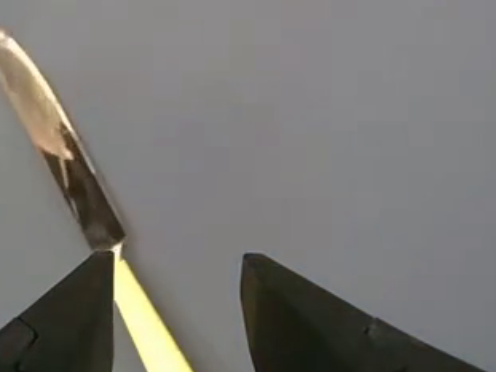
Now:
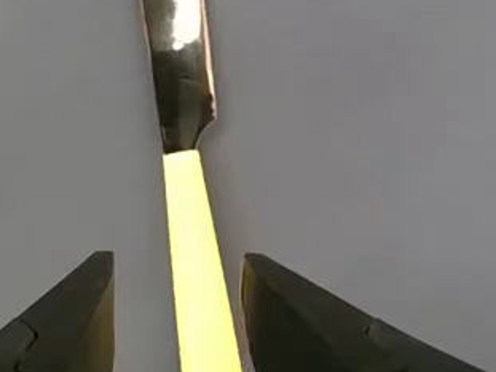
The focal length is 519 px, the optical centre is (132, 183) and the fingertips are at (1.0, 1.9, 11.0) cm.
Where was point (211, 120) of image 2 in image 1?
[124, 235]
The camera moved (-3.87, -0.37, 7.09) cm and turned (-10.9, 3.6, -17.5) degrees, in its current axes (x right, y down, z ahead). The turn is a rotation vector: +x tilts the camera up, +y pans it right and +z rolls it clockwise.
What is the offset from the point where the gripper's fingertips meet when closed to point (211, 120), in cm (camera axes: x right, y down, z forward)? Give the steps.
Same point in image 1: (124, 235)
Lens distortion: small
With the camera's turn undone = (124, 235) rotated by (10.9, -3.6, 17.5) degrees = (91, 128)
Shift in x = 91 − 211 = -120 px
Pixels from centre = 91 − 132 = -41 px
Depth = (focal length × move right − pixels from centre × move ahead) / shift = (519 × (-3.87) − (-41) × 7.09) / (-120) = (-2008.53 − (-290.69)) / (-120) = -1717.84 / (-120) = 14.3 cm
Right of the camera = (x − centre x) × depth / focal length = (211 − 132) × 14.3 / 519 = 2.2 cm
Down from the camera = (y − centre y) × depth / focal length = (120 − 183) × 14.3 / 519 = -1.7 cm
From the fingertips = (right, down, depth) − fingertips = (2.2, -1.7, 14.3) − (1.0, 1.9, 11.0) = (1.2, -3.6, 3.3) cm
Between the fingers? no
